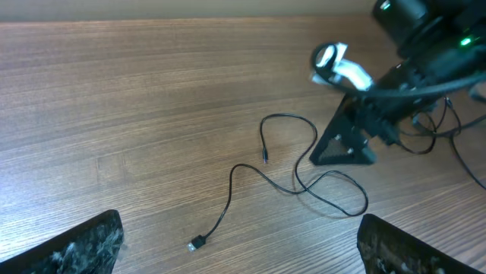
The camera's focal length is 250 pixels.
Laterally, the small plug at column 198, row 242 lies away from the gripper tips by 6.4 centimetres left.
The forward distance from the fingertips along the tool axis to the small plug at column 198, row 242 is 17.8 centimetres.
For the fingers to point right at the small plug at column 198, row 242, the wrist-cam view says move down.
